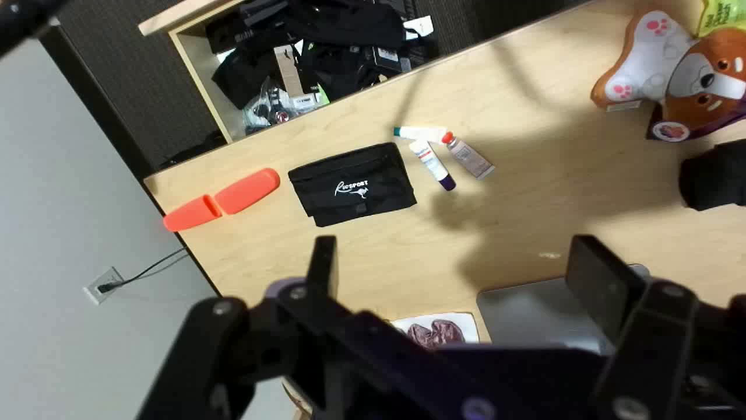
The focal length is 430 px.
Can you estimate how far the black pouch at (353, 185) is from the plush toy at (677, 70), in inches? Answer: 15.7 in
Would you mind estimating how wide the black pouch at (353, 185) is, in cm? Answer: 9.9 cm
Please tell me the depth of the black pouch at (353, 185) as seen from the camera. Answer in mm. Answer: 617 mm
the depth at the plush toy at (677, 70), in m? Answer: 0.432 m
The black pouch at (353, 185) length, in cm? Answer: 16.6 cm
